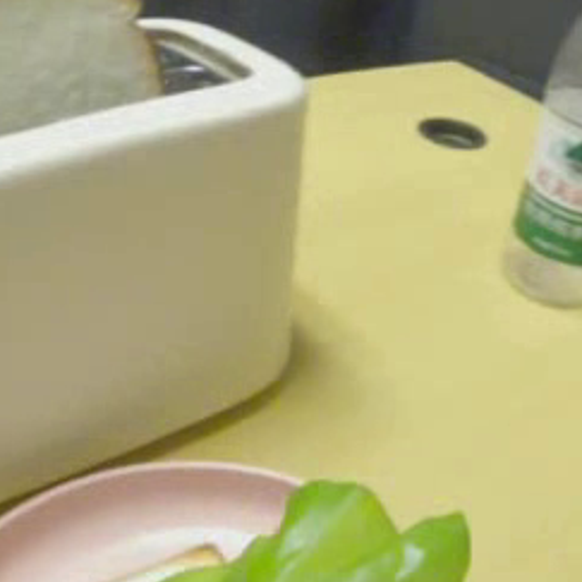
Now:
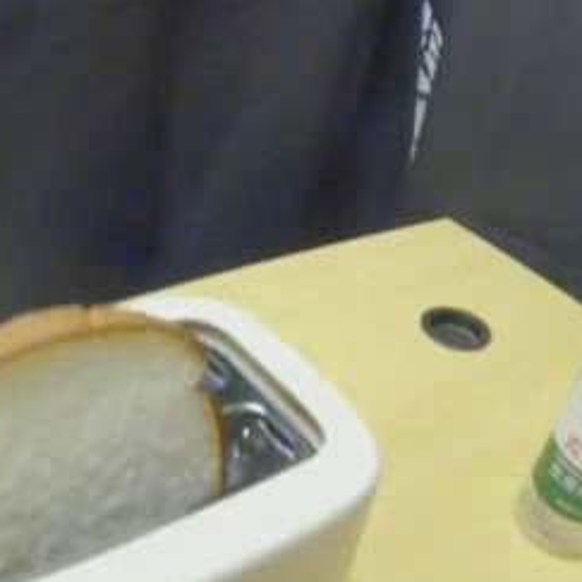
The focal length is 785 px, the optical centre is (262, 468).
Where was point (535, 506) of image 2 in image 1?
[519, 257]
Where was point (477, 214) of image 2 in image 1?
[481, 56]
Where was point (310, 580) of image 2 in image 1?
[247, 200]
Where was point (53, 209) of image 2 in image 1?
hidden
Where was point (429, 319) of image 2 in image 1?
[428, 127]
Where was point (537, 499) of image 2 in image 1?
[520, 247]
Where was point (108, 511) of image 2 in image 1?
[55, 120]
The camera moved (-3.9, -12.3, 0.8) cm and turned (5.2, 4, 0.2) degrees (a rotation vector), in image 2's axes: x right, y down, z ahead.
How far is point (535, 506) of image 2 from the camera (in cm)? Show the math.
Match in image 1: (519, 257)
Lens distortion: too large to triangulate
Estimated depth ~ 41.4 cm
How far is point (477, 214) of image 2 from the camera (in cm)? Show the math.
Match in image 1: (481, 56)
Lens distortion: too large to triangulate
Estimated depth ~ 73.5 cm
